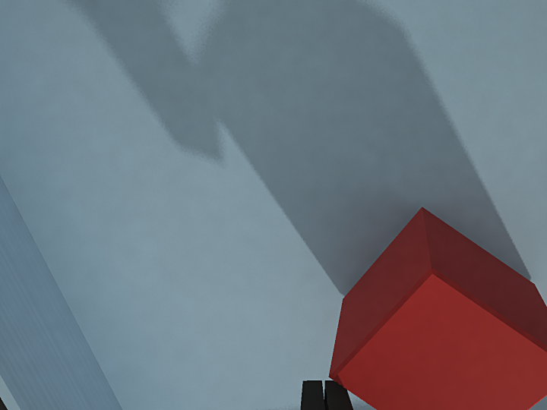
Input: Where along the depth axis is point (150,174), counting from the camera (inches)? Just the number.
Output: 5.9
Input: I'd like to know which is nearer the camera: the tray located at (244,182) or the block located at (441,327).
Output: block
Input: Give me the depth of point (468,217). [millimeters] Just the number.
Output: 132
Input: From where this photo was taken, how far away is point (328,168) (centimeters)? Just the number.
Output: 13.6
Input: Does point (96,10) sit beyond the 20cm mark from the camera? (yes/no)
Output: no
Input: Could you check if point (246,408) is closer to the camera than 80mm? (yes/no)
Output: no
